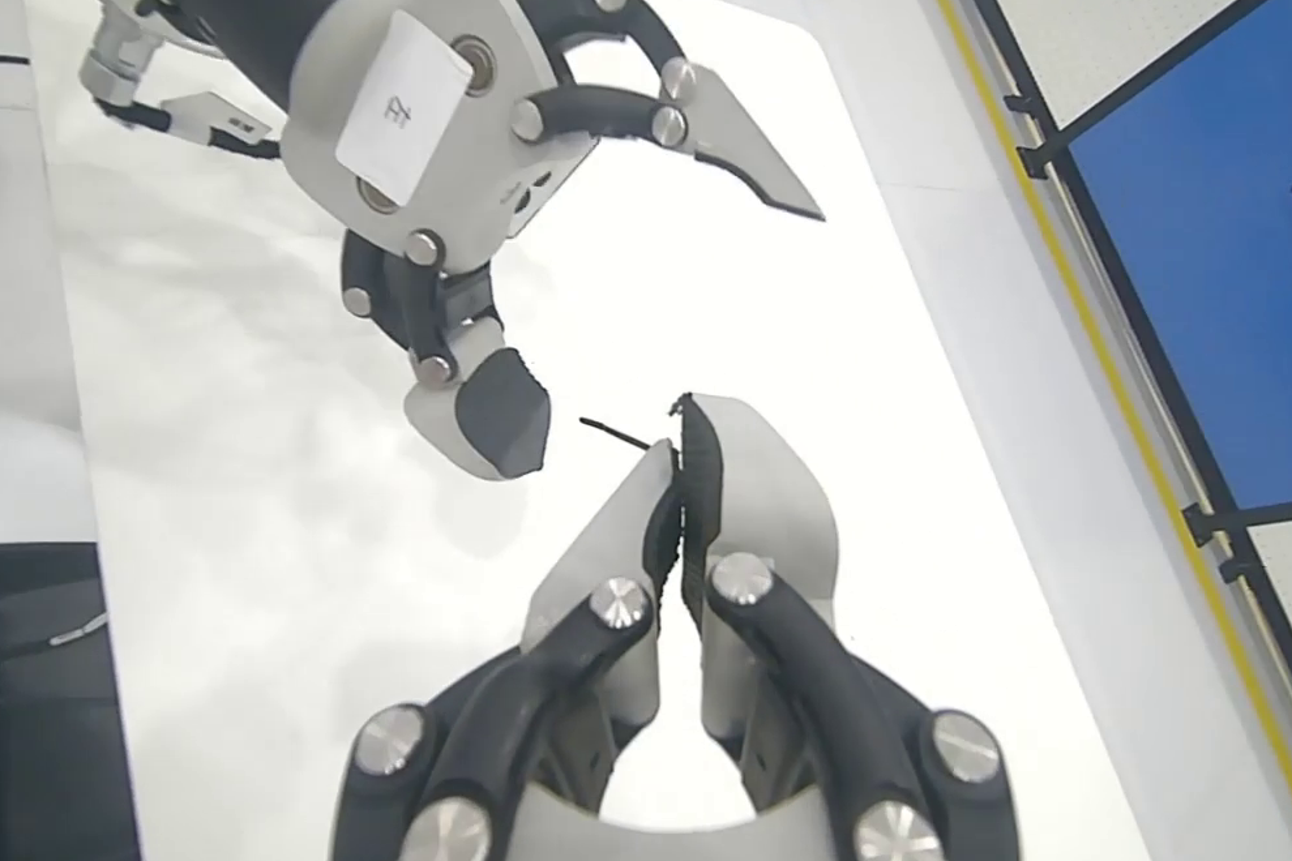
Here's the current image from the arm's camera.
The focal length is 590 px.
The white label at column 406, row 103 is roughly 2.1 centimetres across.
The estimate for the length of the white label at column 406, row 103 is 3.8 centimetres.
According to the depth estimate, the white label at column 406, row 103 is 13.8 centimetres from the camera.
